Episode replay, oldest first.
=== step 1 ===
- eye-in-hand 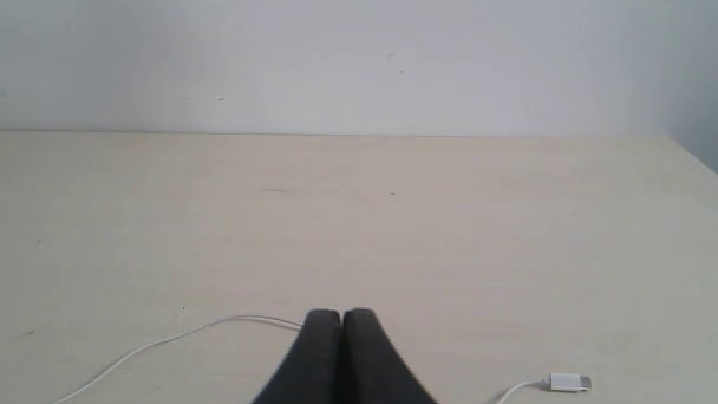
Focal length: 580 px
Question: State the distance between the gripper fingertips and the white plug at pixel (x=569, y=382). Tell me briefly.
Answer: 29.9 cm in a straight line.

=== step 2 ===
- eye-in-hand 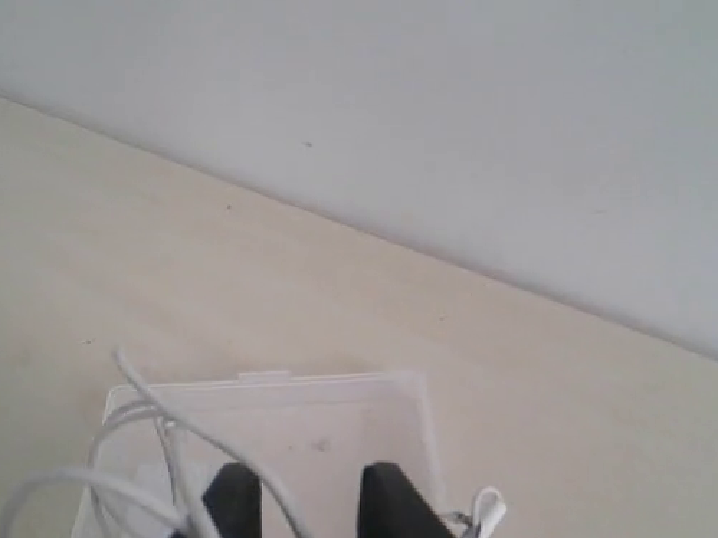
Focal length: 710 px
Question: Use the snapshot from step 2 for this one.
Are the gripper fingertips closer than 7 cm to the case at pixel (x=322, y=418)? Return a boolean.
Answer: False

